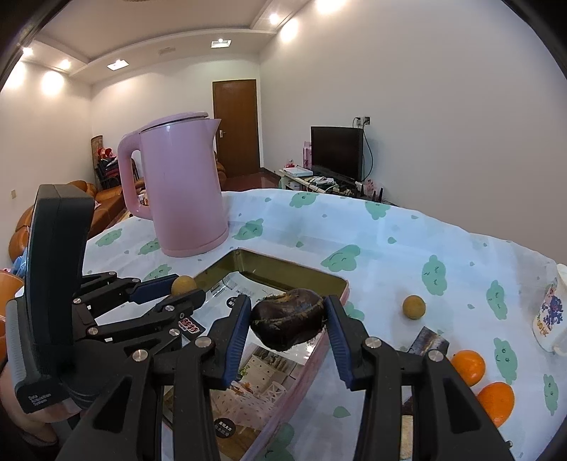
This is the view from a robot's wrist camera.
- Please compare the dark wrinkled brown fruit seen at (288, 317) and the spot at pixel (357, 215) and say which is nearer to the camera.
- The dark wrinkled brown fruit seen at (288, 317).
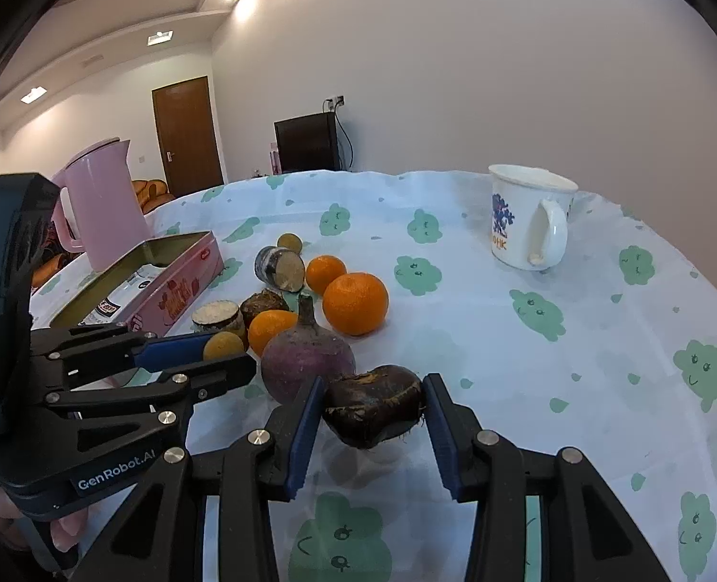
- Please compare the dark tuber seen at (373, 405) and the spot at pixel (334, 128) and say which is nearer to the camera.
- The dark tuber seen at (373, 405).
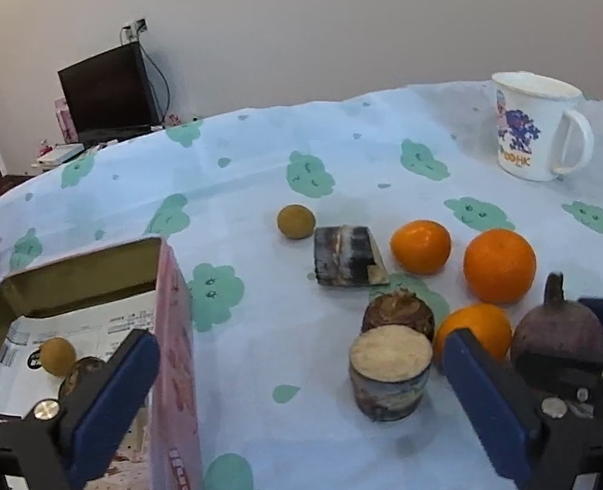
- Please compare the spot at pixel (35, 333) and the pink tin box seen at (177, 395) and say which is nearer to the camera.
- The pink tin box seen at (177, 395).
